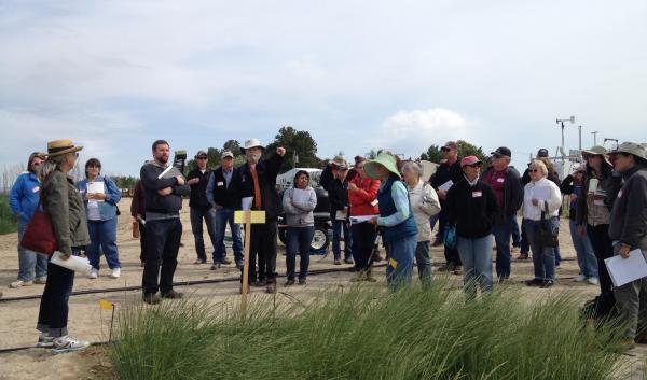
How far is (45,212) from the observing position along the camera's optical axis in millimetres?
4867

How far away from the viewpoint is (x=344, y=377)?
3.53 m

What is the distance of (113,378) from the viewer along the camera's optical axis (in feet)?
13.0

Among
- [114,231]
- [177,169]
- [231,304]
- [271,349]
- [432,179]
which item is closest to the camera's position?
[271,349]

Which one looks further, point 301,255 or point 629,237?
point 301,255

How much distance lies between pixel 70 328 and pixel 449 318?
3.74 metres

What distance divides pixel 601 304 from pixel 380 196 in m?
2.40

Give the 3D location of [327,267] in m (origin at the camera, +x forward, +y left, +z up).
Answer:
(10.08, -0.07, -1.36)

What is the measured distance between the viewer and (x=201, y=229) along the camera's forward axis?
10195 mm

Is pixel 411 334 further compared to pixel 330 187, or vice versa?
pixel 330 187

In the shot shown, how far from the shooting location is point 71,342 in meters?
4.72

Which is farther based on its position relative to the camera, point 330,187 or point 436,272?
point 330,187

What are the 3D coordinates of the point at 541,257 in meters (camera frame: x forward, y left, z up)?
(7.89, -3.00, -0.93)

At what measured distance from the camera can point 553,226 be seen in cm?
786

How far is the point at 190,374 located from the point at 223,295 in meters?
3.83

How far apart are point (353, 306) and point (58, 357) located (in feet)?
7.88

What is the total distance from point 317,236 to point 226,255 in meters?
1.88

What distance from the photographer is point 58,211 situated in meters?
4.83

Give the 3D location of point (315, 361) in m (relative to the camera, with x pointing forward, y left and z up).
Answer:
(3.64, 0.05, -1.09)

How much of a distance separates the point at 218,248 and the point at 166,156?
2.99m

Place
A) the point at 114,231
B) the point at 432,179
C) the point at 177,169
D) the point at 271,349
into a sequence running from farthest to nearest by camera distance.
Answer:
the point at 432,179 > the point at 114,231 > the point at 177,169 > the point at 271,349

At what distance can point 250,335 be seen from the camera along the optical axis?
4043 millimetres

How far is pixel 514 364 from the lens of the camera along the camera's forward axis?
12.7ft
